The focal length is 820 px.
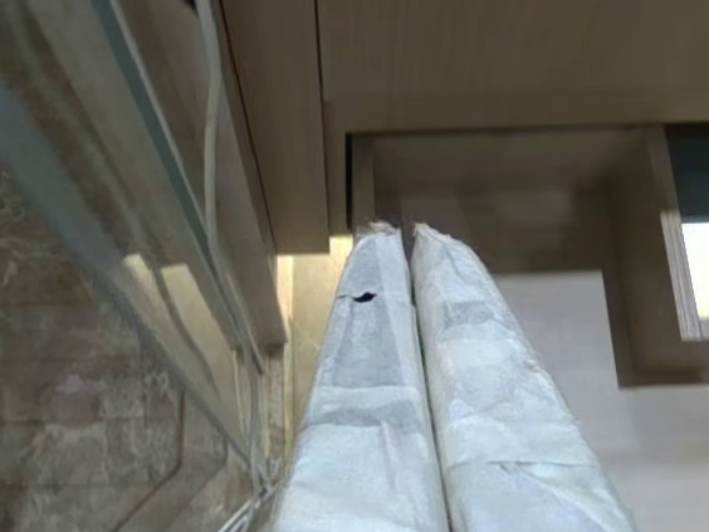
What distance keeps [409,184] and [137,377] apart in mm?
273

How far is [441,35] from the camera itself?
0.355m

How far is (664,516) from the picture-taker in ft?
1.549

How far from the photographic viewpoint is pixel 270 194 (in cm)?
48.1

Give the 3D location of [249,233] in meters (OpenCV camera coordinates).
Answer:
(-0.058, -0.017, 0.437)

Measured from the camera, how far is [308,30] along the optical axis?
0.346m

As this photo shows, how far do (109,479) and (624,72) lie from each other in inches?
17.85

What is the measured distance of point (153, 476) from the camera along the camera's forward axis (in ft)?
1.984

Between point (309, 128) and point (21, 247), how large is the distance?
1.174 feet

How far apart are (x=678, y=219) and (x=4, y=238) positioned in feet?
1.692

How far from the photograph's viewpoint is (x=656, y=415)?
0.492m

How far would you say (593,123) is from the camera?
441 millimetres

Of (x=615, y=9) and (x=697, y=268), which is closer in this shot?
(x=615, y=9)

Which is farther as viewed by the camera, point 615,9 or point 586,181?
point 586,181

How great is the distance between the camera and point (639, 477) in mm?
479

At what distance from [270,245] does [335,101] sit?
0.452ft

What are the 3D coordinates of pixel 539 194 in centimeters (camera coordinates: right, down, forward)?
(11.7, -4.6, 53.0)

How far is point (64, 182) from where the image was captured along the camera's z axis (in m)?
0.183

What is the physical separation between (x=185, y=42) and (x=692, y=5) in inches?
8.22

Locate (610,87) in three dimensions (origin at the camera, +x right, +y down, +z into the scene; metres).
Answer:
(0.121, -0.085, 0.397)
